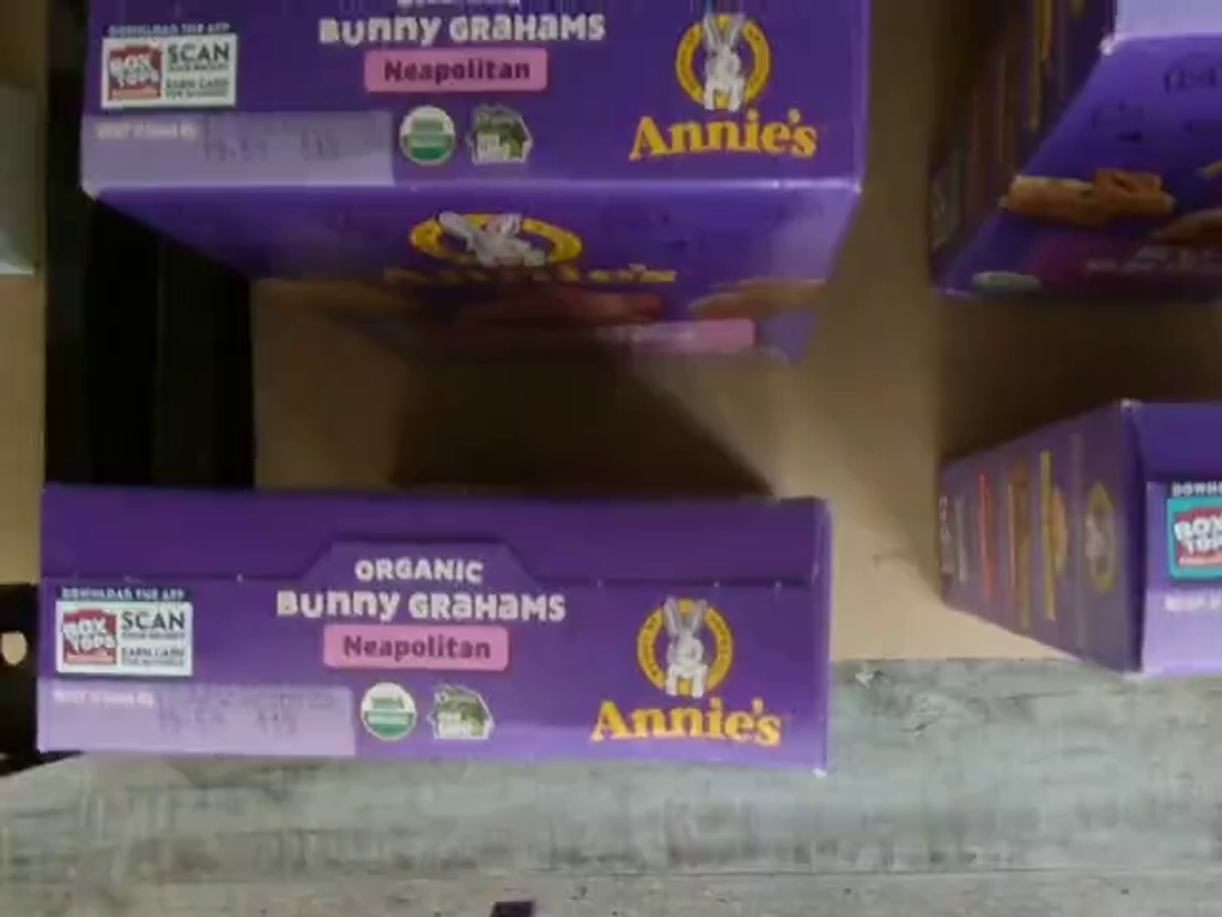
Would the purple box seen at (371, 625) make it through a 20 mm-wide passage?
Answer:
no
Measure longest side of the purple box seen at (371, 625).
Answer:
134 mm
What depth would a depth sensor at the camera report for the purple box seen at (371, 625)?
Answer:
194 mm
